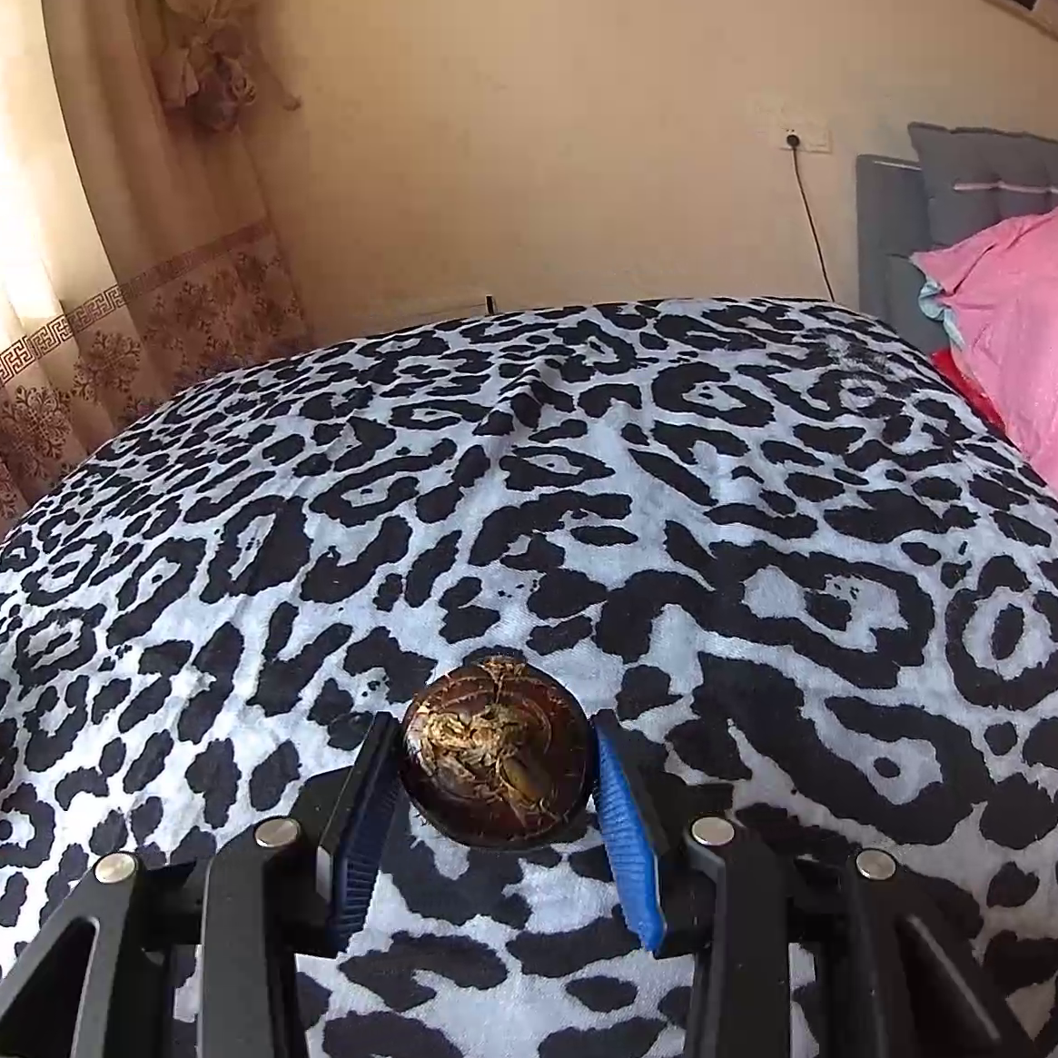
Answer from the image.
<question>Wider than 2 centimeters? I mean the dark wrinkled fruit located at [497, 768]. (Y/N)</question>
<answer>Y</answer>
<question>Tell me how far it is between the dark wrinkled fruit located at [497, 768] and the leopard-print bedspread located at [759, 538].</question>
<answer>About 15.9 centimeters</answer>
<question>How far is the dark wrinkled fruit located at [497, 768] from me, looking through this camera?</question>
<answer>About 10.3 centimeters</answer>
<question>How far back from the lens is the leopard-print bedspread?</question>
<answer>About 20.8 centimeters</answer>
